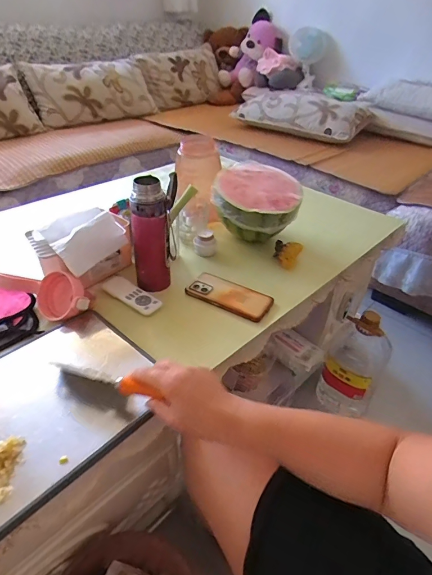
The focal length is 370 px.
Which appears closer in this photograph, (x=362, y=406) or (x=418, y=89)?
(x=362, y=406)

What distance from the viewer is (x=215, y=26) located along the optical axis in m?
2.361

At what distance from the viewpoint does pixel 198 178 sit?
0.856 m

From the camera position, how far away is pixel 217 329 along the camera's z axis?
25.60 inches

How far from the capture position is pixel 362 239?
3.485ft

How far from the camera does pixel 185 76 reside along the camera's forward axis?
7.173 ft

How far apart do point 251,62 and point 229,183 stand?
1762mm

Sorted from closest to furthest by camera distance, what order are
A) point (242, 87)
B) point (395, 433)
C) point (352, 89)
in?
point (395, 433) → point (352, 89) → point (242, 87)

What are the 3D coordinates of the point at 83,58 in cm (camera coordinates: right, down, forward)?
(-72.2, -125.2, 199.9)

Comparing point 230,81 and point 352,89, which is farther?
point 230,81

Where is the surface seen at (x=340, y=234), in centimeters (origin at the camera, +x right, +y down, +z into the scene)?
(36.7, -15.7, 108.1)

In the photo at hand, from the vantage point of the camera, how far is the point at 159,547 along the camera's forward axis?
22.92 inches

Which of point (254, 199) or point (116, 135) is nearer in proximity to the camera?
point (254, 199)

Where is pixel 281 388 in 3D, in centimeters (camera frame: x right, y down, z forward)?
(16.7, 25.8, 93.7)

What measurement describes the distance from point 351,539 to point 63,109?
6.586ft

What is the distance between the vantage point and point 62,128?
185.0cm

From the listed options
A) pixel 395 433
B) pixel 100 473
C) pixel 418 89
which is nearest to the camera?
pixel 395 433

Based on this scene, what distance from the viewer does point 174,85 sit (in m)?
2.184

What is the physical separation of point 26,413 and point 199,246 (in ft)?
1.540

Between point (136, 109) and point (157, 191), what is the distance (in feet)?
5.453

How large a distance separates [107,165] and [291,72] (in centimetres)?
126.6

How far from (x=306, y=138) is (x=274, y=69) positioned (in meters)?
0.599

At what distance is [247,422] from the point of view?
0.412 metres
